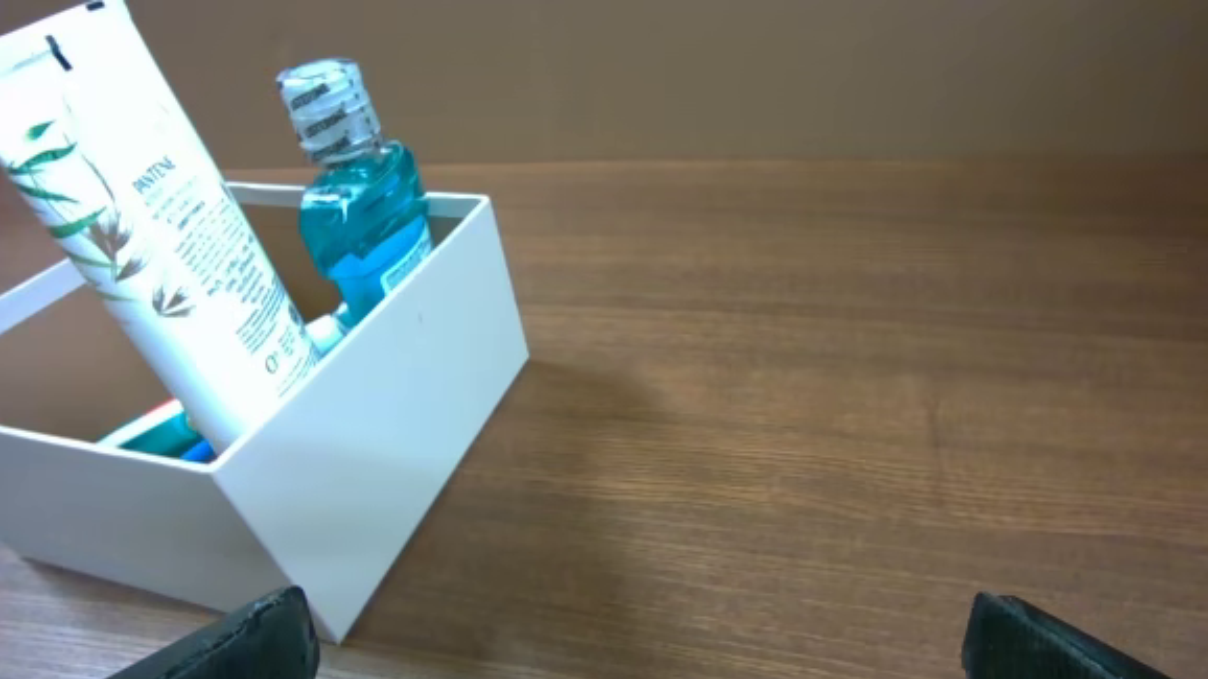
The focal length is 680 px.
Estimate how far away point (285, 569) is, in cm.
23.1
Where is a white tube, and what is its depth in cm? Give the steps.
Location: (174, 230)
Edges: (74, 264), (223, 179)
Size in the image = sqrt((223 - 74)**2 + (264 - 179)**2) = 172 px
Physical size ~ 5.1 cm
Distance = focal length * physical size / size in the image = 680 * 5.1 / 172 = 20.2 cm
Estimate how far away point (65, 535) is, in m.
0.267
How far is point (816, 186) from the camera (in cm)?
54.5
